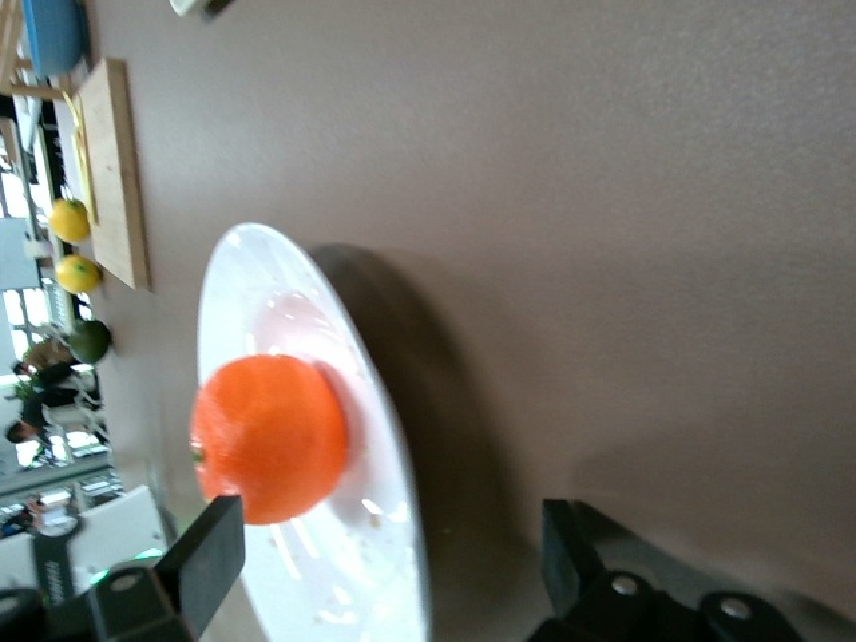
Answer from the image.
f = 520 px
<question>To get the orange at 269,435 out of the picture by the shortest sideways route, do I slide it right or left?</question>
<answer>left</answer>
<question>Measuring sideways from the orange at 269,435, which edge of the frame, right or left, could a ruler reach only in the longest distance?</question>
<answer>right</answer>
